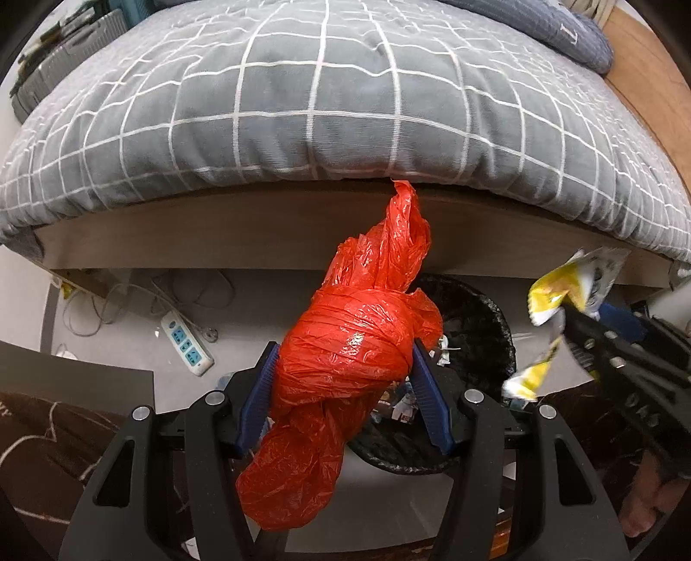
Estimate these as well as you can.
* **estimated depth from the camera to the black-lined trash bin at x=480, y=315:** 36 cm
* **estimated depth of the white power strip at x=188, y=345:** 52 cm
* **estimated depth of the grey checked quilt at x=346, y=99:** 12 cm
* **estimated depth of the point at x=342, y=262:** 12 cm
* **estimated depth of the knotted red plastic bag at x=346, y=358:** 9 cm
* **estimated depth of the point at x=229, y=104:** 12 cm
